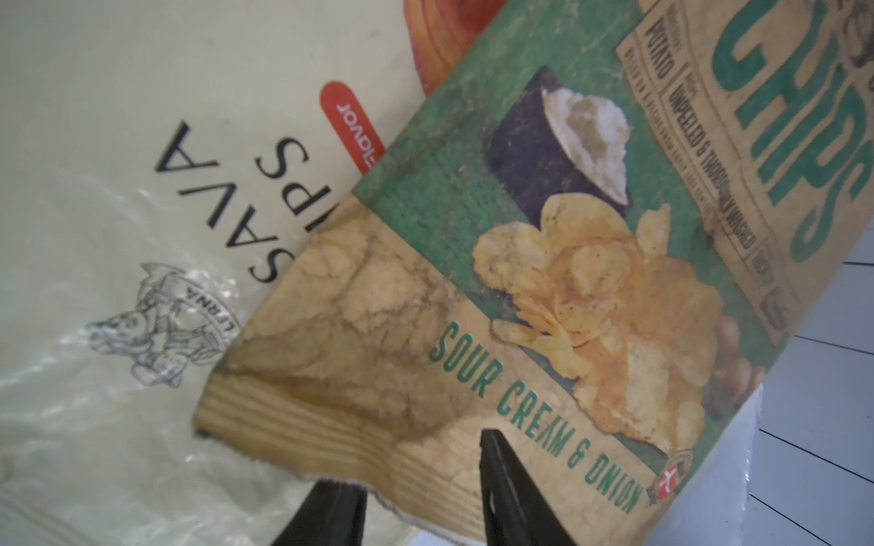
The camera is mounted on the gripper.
[request] Which way should I slide the picture under the crop box to centre the cream cassava bag at (x=118, y=189), right or left?
[reply] Right.
[request] If the camera were level and pointing due north, would the cream cassava bag at (x=118, y=189) be toward the west or east?
[reply] West.
